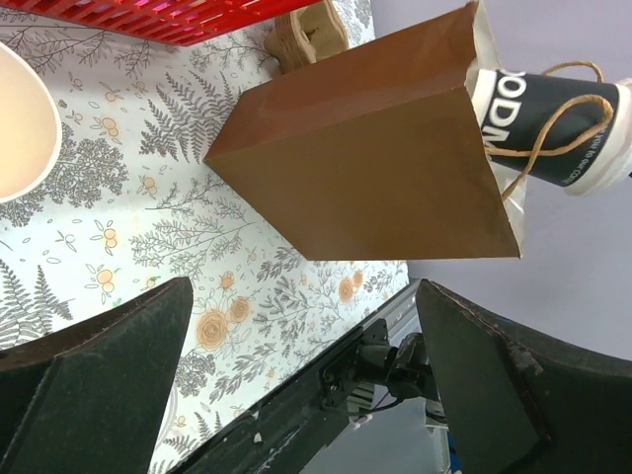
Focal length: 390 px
| pixel 493,373 depth (centimetres) | 8.9 |
| depth at pixel 530,87 (centimetres) | 28.6 |
| pixel 246,173 to pixel 493,373 dist (centimetres) | 34.9 |
| pixel 396,205 depth from viewpoint (centimetres) | 36.3 |
| pixel 530,87 distance from pixel 386,257 (centimetres) | 22.3 |
| pixel 206,395 distance from lens (centimetres) | 40.3 |
